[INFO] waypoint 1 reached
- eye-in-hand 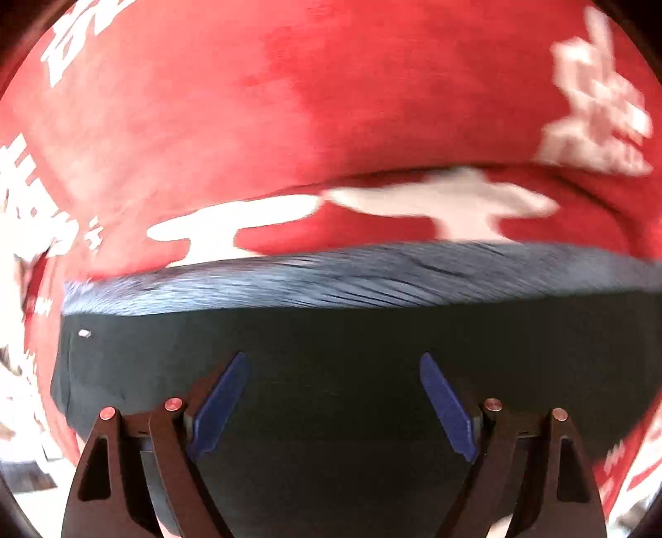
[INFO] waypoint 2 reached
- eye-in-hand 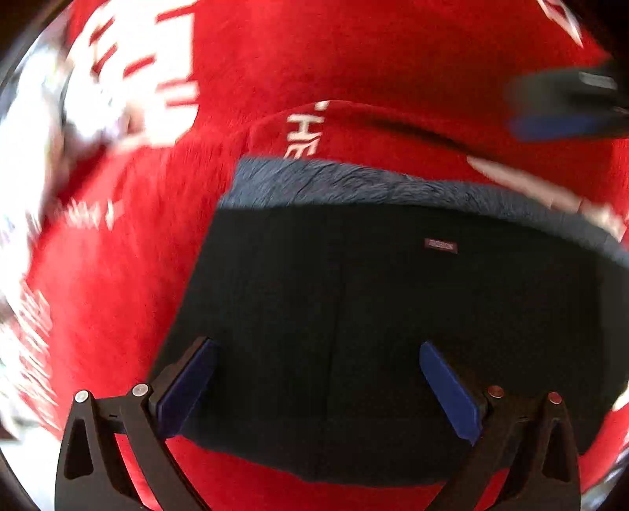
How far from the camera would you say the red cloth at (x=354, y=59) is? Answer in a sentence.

In this image, the depth of the red cloth at (x=354, y=59) is roughly 15.7cm.

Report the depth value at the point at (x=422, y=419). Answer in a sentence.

The range from the camera to the point at (x=422, y=419) is 9.8cm.

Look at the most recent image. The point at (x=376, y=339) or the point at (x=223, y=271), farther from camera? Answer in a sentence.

Depth comparison of the point at (x=376, y=339) and the point at (x=223, y=271): the farther is the point at (x=223, y=271).

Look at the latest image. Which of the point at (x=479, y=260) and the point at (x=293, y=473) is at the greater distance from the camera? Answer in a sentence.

Of the point at (x=479, y=260) and the point at (x=293, y=473), the more remote from the camera is the point at (x=479, y=260).

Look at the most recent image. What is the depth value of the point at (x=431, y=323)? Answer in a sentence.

The photo places the point at (x=431, y=323) at a depth of 11.9cm.

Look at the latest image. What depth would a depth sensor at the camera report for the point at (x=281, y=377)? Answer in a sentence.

In camera coordinates, the point at (x=281, y=377) has a depth of 12.0cm.

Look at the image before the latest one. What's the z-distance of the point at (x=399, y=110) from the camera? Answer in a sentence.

From where the picture was taken, the point at (x=399, y=110) is about 12.1cm away.

